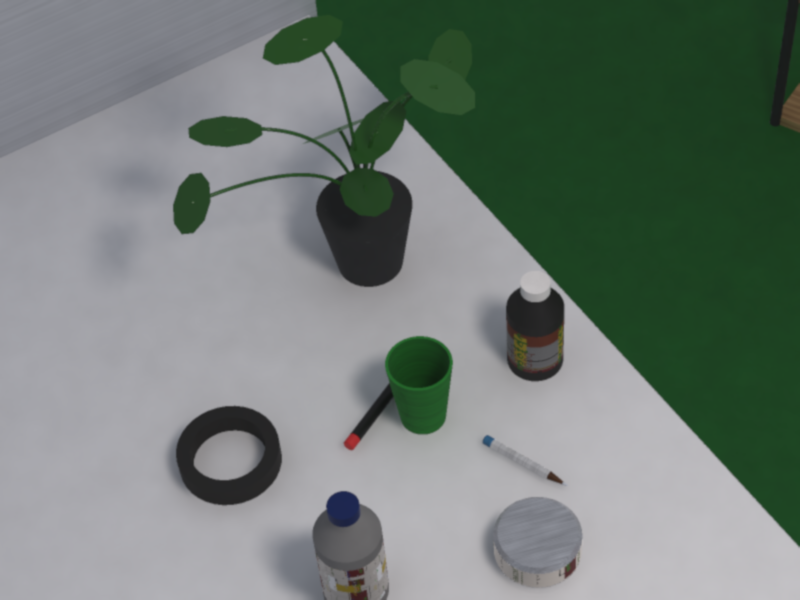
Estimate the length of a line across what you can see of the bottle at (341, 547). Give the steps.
Physical size ≈ 6.3 cm
Opposite edges: (315, 551), (383, 542)
Size in pixels = √((383 − 315)² + (551 − 542)²) = 69 px
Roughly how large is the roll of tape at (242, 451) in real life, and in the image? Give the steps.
Physical size ≈ 10.3 cm
Opposite edges: (179, 467), (279, 442)
Size in pixels = √((279 − 179)² + (467 − 442)²) = 103 px
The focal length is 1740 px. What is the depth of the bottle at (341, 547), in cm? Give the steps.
Distance from the camera = focal length × physical size ÷ size in pixels = 1740 × 6.3 ÷ 69 = 158.9 cm
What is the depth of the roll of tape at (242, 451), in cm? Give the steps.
Distance from the camera = focal length × physical size ÷ size in pixels = 1740 × 10.3 ÷ 103 = 174.0 cm
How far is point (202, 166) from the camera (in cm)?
203.8
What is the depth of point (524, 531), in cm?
166.2
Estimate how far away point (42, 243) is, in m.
1.977
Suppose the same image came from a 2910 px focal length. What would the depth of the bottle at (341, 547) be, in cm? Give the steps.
Distance from the camera = focal length × physical size ÷ size in pixels = 2910 × 6.3 ÷ 69 = 265.7 cm
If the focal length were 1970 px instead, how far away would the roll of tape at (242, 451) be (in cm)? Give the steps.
Distance from the camera = focal length × physical size ÷ size in pixels = 1970 × 10.3 ÷ 103 = 197.0 cm
